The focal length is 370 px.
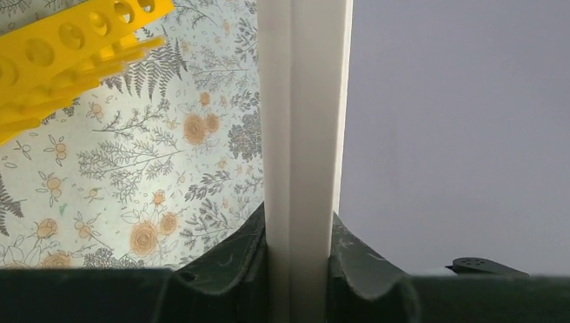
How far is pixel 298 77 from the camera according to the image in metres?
0.07

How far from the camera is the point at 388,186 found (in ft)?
2.74

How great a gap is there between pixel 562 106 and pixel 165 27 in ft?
2.23

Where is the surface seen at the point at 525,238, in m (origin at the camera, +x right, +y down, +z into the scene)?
(0.471, 0.152, 0.707)

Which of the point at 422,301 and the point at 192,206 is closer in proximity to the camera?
the point at 422,301

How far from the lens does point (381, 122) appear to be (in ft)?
2.68

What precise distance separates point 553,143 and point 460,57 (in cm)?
23.3

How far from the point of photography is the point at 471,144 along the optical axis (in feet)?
2.41

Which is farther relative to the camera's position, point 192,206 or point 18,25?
point 192,206

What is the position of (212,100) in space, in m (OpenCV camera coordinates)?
(-0.113, -0.096, 0.592)

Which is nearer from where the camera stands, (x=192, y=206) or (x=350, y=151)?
(x=192, y=206)

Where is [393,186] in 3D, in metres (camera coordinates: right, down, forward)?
(0.243, 0.056, 0.830)

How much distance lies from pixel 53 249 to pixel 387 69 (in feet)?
2.21

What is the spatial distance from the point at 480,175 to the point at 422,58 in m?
0.26

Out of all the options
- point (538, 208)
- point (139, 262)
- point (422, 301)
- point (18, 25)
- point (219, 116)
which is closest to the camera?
point (422, 301)

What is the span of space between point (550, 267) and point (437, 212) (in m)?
0.23

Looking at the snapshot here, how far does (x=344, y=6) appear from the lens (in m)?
0.07

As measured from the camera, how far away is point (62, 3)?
0.40 metres

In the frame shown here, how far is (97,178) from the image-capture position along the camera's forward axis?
0.42 metres

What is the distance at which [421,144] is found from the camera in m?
0.78

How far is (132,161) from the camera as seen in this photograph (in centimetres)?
46.0

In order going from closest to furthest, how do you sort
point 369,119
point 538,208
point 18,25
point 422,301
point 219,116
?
1. point 422,301
2. point 18,25
3. point 219,116
4. point 538,208
5. point 369,119

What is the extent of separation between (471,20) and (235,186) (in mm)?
547
